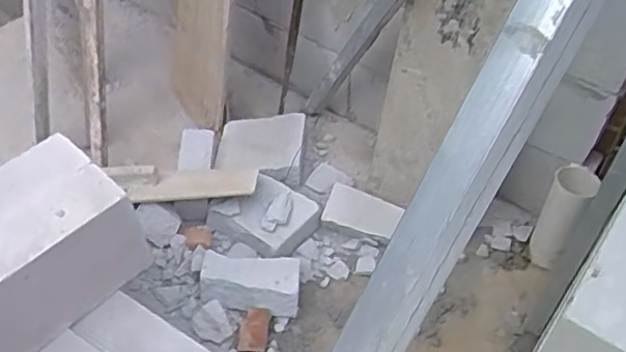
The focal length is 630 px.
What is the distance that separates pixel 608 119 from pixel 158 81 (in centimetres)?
113.1

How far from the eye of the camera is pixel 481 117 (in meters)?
0.407

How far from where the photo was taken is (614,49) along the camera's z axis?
39.00 inches

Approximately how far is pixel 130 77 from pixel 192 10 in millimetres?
306

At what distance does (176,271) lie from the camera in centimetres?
130.3

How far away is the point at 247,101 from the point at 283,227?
0.549 meters

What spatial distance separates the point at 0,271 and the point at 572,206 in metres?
0.953

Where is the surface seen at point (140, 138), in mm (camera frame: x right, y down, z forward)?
(-447, -98, 1641)

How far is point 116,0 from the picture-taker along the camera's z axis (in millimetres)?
2039

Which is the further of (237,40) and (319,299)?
(237,40)

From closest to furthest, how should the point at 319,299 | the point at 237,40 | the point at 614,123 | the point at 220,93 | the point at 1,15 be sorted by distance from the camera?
the point at 614,123, the point at 319,299, the point at 220,93, the point at 237,40, the point at 1,15

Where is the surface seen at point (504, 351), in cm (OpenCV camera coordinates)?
(36.1, 33.1, 119.4)

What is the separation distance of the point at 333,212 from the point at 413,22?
42.7cm

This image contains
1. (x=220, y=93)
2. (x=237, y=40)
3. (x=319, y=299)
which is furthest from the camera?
(x=237, y=40)

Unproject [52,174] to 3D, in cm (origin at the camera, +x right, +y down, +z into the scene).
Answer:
(-41.0, -0.2, 99.6)

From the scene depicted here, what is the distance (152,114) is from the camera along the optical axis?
1.669 m

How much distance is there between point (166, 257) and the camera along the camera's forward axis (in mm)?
1324

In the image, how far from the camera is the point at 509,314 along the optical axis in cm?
123.4

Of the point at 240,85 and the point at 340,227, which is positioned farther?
the point at 240,85

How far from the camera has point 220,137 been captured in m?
1.538

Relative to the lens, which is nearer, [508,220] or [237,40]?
[508,220]

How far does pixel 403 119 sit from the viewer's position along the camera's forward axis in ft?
4.229

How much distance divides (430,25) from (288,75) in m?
0.551
